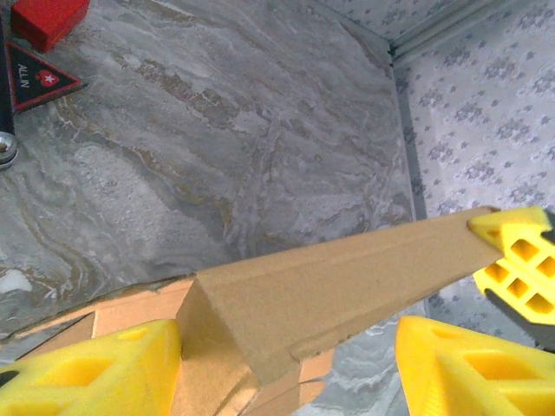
(1) To center the box at x=263, y=321 on the gripper's axis, what sideways and vertical motion is required? Don't use digits.
Solution: One centimetre to the left, then one centimetre up
